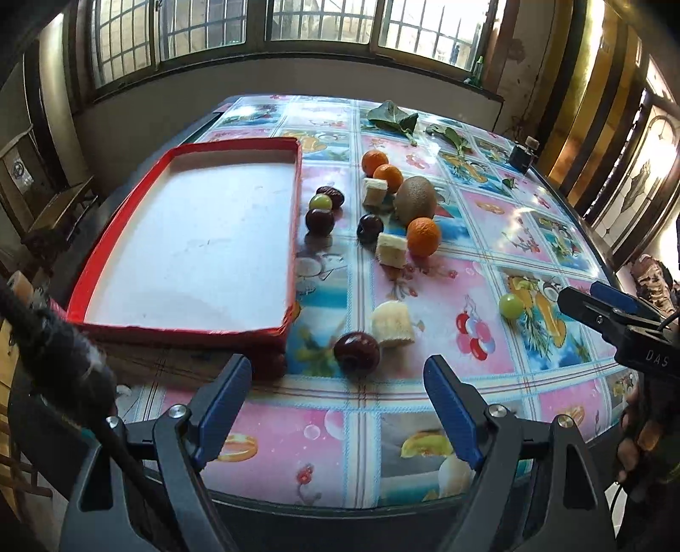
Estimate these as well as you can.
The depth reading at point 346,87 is 39.6in.
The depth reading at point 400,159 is 14.2in.
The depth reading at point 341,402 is 5.9in.
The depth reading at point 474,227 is 11.0in.
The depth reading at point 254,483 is 4.4in.
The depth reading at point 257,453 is 4.9in.
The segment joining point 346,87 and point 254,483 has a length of 55.4in.
